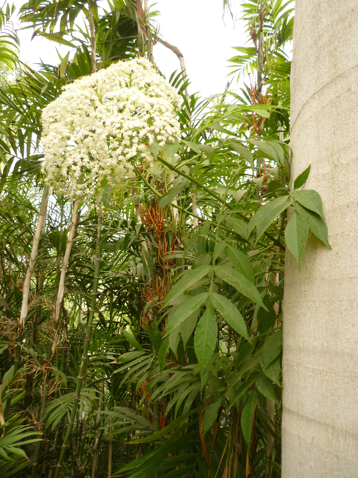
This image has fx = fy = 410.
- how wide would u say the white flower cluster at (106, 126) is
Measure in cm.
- Approximately 27.3 cm.
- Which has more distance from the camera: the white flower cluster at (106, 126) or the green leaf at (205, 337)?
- The white flower cluster.
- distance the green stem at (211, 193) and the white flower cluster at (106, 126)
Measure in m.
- Approximately 0.227 m.
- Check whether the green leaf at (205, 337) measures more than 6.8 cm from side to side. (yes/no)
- No.
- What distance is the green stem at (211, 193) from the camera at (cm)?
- Approximately 77.6 cm.
